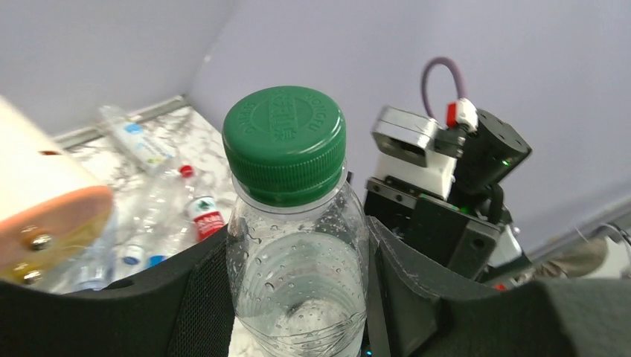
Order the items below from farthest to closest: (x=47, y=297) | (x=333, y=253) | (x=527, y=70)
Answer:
(x=527, y=70) → (x=333, y=253) → (x=47, y=297)

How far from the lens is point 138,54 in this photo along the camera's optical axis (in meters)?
0.66

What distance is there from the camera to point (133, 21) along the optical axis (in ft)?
1.89

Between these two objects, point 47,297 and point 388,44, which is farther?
point 388,44

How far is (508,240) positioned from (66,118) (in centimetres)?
80.4

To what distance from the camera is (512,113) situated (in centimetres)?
76.4

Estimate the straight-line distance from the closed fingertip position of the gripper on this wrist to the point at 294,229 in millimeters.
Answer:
52

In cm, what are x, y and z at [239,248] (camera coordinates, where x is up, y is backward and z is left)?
(-2.1, -10.4, 2.6)

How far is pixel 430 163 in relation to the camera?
241mm

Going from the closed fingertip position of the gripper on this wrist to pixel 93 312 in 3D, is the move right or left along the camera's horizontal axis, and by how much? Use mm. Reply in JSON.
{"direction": "left", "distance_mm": 24}

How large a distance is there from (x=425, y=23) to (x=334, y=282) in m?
0.79

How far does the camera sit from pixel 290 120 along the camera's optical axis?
0.08 m

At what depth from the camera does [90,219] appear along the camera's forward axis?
397mm

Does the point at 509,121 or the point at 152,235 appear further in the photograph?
the point at 509,121

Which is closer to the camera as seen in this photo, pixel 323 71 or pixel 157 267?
pixel 157 267

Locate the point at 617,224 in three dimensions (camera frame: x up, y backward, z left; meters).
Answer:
(-0.101, -0.762, -0.714)

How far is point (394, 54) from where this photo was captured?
78.8cm

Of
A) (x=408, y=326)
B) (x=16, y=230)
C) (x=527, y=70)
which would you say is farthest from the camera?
(x=527, y=70)

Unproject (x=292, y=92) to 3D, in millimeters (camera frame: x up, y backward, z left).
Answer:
(26, -92, 7)

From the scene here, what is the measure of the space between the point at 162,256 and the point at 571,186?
93.8 centimetres

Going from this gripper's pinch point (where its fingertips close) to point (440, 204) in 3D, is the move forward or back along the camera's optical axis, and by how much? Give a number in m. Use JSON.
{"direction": "forward", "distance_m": 0.082}

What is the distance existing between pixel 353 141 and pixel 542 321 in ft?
2.93

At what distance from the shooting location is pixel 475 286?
70 mm

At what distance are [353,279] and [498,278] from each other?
50.7cm

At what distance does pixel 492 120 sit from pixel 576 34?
587 millimetres

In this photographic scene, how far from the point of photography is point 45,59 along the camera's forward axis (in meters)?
0.49

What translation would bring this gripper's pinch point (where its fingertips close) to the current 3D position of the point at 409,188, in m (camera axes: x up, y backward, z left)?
(0.014, -0.106, -0.079)
